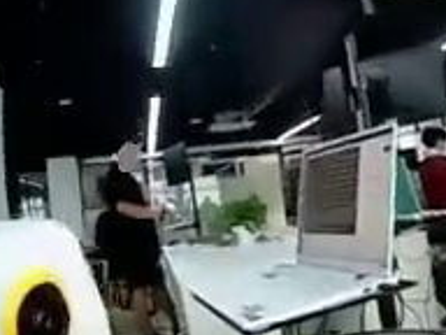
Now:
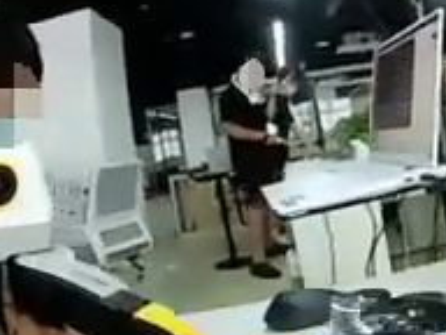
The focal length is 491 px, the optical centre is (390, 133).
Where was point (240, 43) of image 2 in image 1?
[119, 115]
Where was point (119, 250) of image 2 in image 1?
hidden
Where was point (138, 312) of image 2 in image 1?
out of view
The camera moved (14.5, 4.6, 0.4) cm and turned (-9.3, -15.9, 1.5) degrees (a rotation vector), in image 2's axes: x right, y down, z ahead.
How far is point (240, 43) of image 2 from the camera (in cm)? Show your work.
Match in image 1: (119, 115)
Lens distortion: too large to triangulate
Depth by eye: about 616.4 cm
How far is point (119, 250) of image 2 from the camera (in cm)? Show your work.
Match in image 1: hidden, so can't triangulate
Depth by eye: about 273.3 cm
